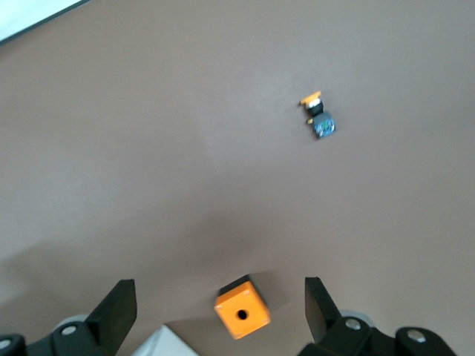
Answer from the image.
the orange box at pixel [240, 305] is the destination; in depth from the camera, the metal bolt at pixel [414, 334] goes farther
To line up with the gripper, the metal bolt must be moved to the left in this image.
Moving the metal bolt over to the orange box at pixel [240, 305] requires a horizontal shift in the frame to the left.
